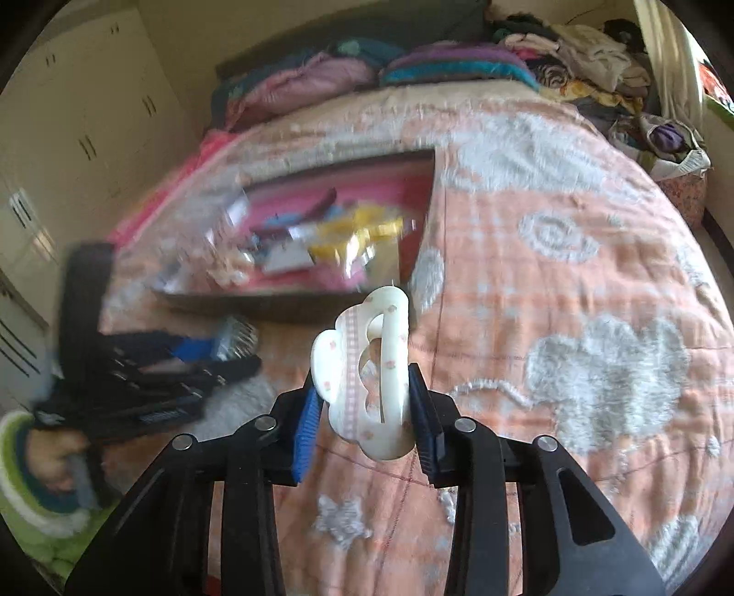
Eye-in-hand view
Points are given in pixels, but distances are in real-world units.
Estimate the distance that separates point x=413, y=453 and point x=324, y=322. Use a full sentence.
=> The segment joining point x=413, y=453 and point x=324, y=322 has a length of 0.108 m.
Looking at this photo, is point x=470, y=402 farther from the camera than point x=324, y=322? Write 1 for yes and 0 for no.
=> 0
Which has the larger depth value, point x=519, y=278 or point x=413, y=453? Use a full sentence.
=> Measured from the camera, the farther of point x=519, y=278 and point x=413, y=453 is point x=519, y=278.
Estimate the true distance between point x=510, y=125 and point x=519, y=278. Use a full sentence.
=> The actual distance between point x=510, y=125 and point x=519, y=278 is close to 0.398 m.
Which one is less deep in the scene, point x=510, y=125 or point x=288, y=495? Use a full sentence.
=> Of point x=510, y=125 and point x=288, y=495, the lower depth value goes to point x=288, y=495.
Please estimate how far point x=470, y=402 lies from point x=288, y=495. Use a full sentence.
=> A string stretched from point x=470, y=402 to point x=288, y=495 would measure 0.123 m.
